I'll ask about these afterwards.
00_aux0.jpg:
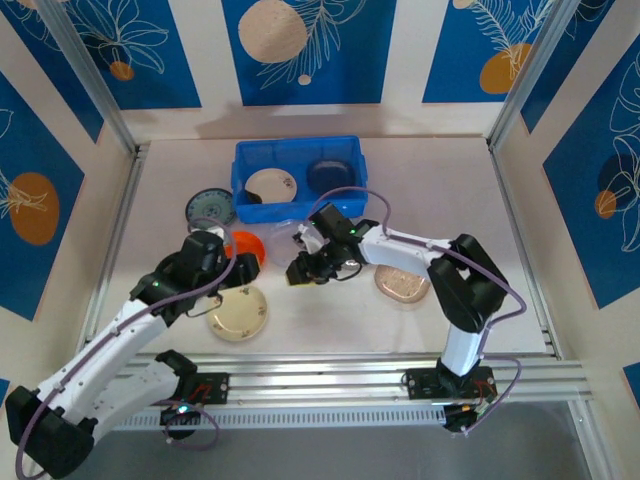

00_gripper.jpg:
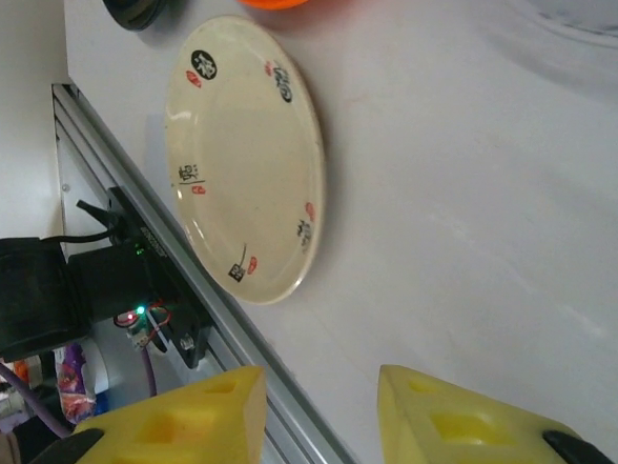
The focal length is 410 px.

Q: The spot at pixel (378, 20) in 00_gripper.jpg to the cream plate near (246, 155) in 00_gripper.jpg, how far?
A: 110mm
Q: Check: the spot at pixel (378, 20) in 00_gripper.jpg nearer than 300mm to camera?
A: Yes
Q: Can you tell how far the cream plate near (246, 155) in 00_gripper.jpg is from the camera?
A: 238mm
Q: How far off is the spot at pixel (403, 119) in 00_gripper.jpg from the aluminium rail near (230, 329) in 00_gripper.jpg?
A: 200mm
